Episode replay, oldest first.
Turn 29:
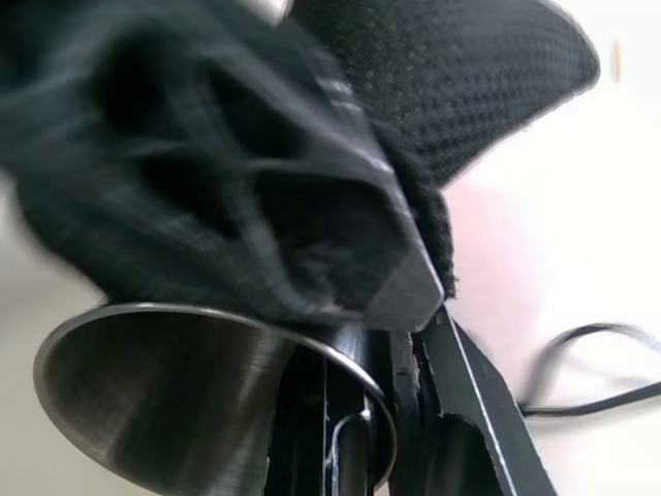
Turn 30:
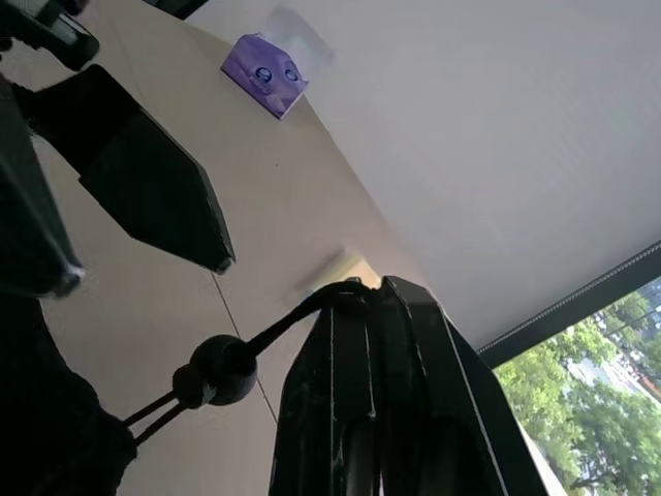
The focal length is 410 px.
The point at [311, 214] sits 54.1 centimeters from the camera.
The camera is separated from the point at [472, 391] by 6.2 centimeters.
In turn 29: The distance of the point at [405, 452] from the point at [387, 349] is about 1.5 centimeters.
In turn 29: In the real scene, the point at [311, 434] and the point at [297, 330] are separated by 1.5 centimeters, point to point.
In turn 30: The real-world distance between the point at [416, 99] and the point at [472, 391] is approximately 84.9 centimeters.
